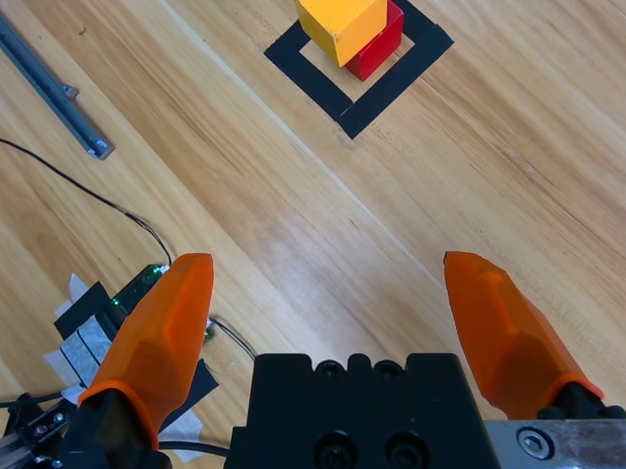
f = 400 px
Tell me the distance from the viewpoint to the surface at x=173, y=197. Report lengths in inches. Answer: 12.8 in.
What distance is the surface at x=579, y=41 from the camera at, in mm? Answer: 280 mm.
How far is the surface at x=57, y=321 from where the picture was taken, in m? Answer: 0.337 m.
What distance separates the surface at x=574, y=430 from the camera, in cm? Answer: 7.4 cm.
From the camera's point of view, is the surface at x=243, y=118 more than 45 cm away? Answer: No.
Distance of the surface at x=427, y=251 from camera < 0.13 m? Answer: No.
